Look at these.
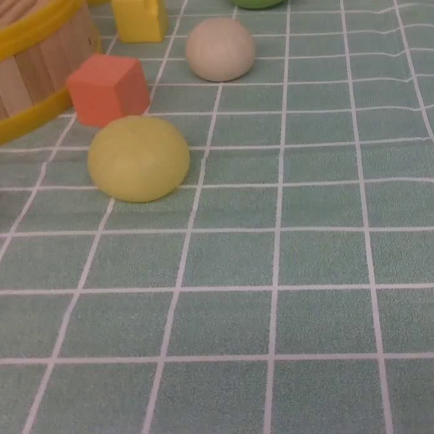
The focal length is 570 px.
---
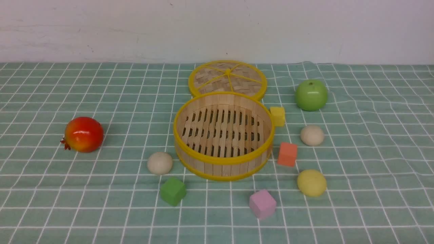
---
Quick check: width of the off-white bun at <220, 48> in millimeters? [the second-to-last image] 51 millimetres
